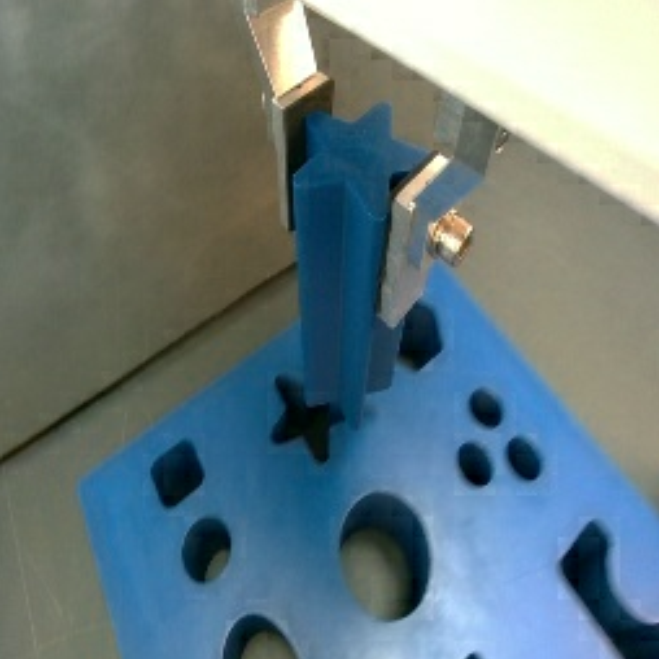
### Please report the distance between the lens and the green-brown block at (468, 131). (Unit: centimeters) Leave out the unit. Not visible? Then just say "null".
null

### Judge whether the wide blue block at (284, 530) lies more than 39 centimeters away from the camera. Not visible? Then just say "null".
no

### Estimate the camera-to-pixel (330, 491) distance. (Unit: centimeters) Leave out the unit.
20.4

